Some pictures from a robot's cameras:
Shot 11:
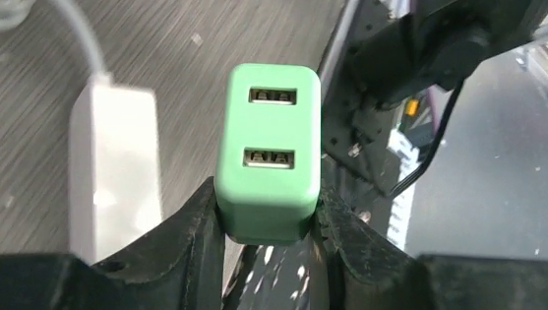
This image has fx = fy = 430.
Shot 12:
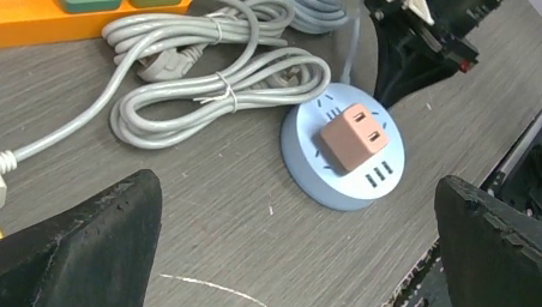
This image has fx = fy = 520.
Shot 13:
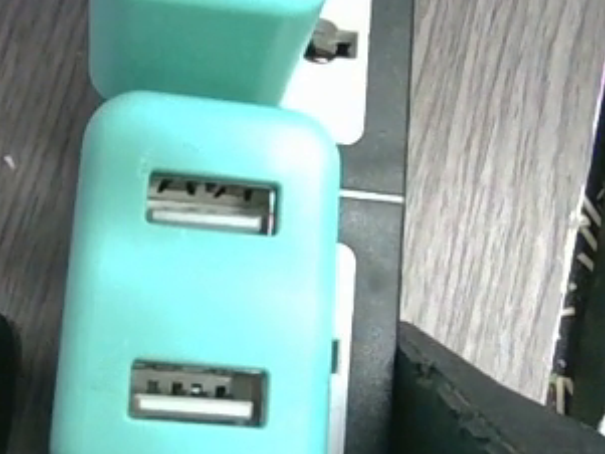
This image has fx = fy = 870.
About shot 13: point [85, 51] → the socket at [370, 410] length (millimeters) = 86
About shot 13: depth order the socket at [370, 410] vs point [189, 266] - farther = socket at [370, 410]
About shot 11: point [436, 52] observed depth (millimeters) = 287
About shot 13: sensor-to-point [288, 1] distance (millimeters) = 89
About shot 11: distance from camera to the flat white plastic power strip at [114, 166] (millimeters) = 194
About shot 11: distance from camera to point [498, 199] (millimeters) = 465
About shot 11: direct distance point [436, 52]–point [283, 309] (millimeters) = 199
